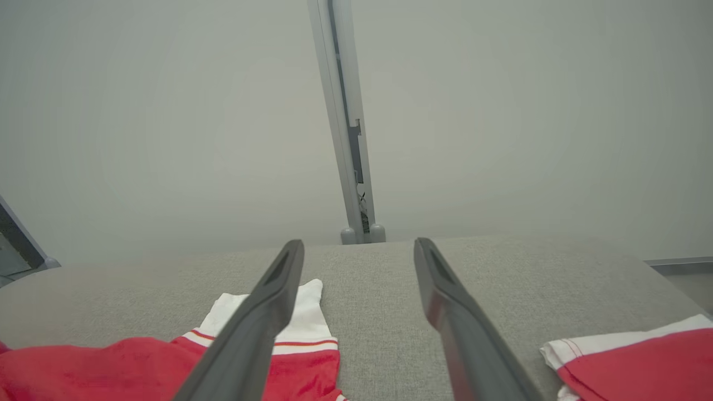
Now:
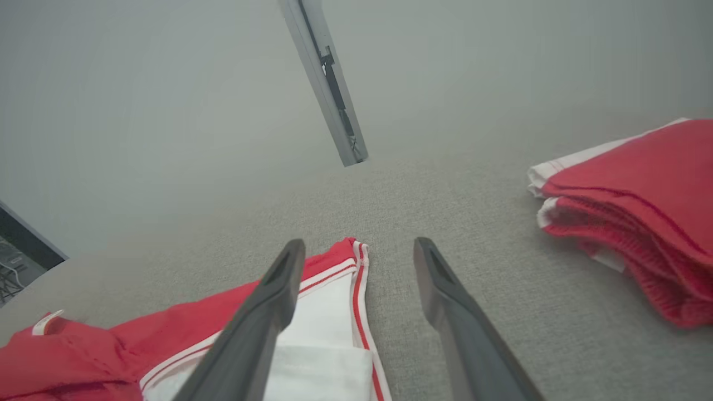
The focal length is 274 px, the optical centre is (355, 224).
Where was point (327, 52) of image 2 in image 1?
[356, 124]
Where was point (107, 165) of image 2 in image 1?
[111, 177]
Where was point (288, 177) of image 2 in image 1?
[291, 226]
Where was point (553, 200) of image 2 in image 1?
[571, 400]
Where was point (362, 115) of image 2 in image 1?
[377, 185]
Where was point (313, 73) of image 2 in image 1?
[338, 136]
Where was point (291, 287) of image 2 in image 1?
on the gripper
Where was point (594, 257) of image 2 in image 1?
out of view
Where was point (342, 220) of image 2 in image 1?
[343, 330]
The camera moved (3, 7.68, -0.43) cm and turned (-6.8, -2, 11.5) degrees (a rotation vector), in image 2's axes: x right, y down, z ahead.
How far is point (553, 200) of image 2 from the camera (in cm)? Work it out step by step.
Match in image 1: (571, 400)
Lens distortion: too large to triangulate
Depth: about 17.6 cm
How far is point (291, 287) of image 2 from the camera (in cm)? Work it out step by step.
Match in image 1: it moves with the camera, so can't triangulate
Depth: about 8.7 cm
